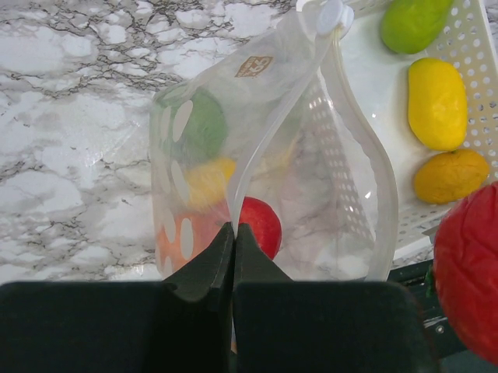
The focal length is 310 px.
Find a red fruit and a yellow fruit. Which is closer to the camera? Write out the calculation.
Red fruit: pixel (465, 244), depth ≈ 9.0 cm
Yellow fruit: pixel (436, 88), depth ≈ 36.5 cm
Comparison: 9.0 < 36.5
Closer: red fruit
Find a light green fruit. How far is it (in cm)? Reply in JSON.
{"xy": [412, 25], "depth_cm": 33.8}
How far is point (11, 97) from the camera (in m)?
0.34
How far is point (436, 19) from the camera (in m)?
0.33
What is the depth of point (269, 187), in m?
0.39
